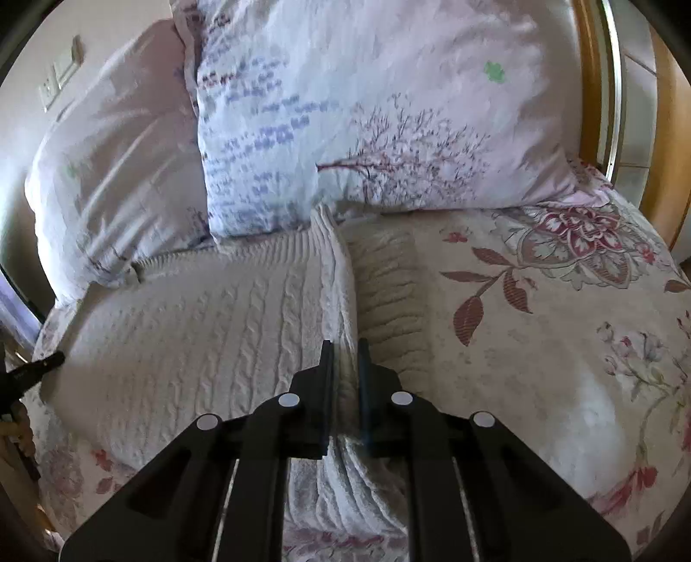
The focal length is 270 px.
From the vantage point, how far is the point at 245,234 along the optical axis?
27.0 cm

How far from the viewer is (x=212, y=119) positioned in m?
0.21

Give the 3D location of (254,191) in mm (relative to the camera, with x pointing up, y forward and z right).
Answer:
(84, 230, -85)

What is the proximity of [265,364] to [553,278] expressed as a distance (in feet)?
0.69

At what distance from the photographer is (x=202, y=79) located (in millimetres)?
194

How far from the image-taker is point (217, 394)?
13.0cm

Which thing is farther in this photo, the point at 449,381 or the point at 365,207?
the point at 365,207

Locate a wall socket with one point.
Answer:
[61,74]

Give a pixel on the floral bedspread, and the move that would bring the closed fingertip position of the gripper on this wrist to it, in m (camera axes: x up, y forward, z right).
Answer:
[540, 346], offset (-0.003, -0.003, 0.118)

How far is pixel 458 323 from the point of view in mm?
156

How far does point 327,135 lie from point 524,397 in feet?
0.75

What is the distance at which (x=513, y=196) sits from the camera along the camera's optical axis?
0.20m

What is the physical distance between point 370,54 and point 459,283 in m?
0.20

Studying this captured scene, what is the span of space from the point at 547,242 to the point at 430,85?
163 millimetres

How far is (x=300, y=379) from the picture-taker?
0.09 meters

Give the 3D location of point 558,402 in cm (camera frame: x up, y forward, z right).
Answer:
(-6.6, 10.0, 11.8)

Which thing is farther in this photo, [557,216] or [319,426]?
[557,216]

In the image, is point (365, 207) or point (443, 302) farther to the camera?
point (365, 207)

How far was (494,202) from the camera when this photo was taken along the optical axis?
0.677ft
